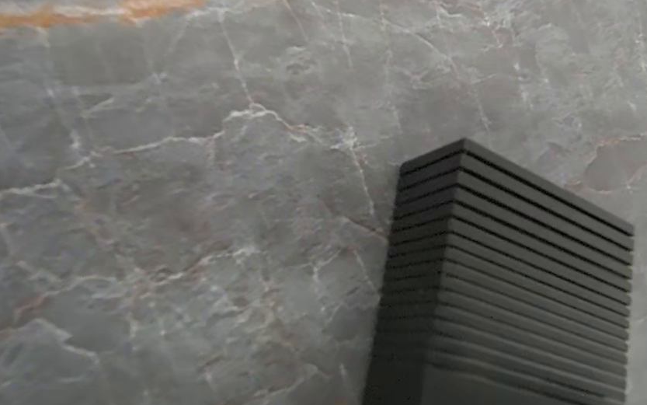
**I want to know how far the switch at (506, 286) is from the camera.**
120 millimetres

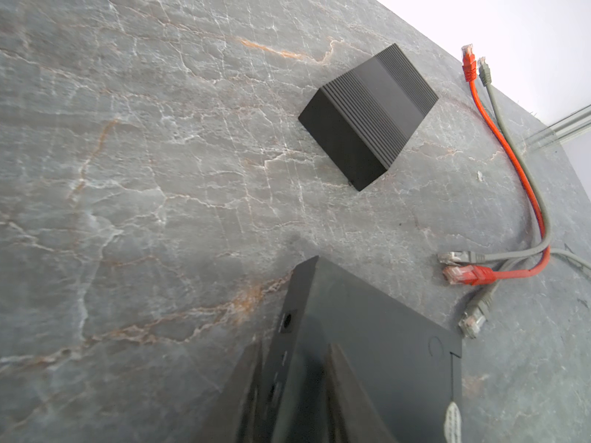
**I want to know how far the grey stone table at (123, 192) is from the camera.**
109 millimetres

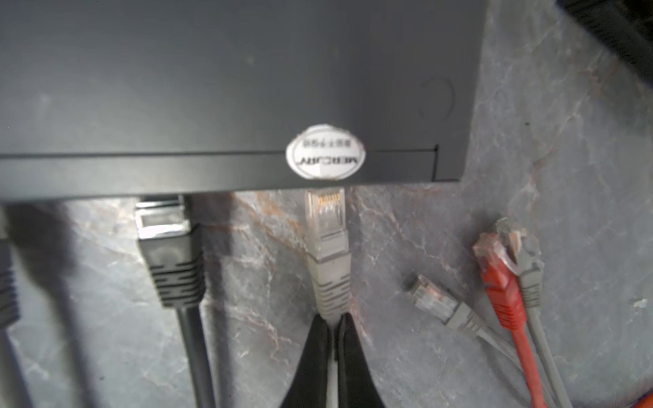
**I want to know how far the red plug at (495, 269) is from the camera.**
100 millimetres

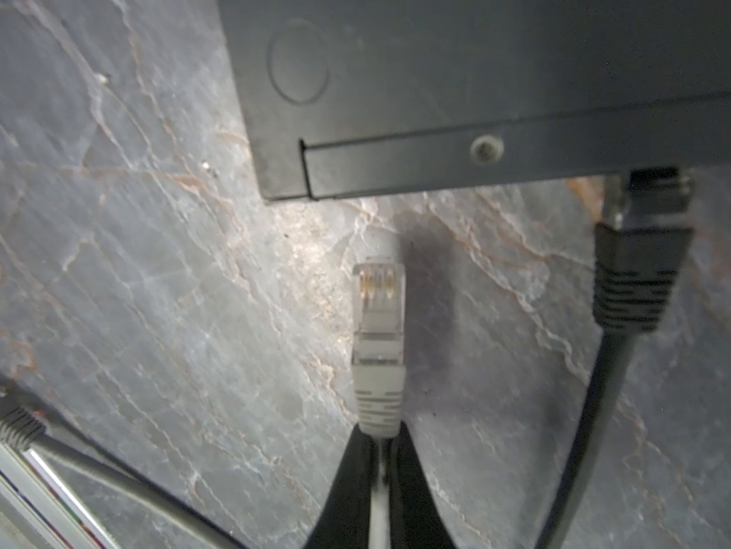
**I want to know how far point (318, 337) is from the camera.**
102 millimetres

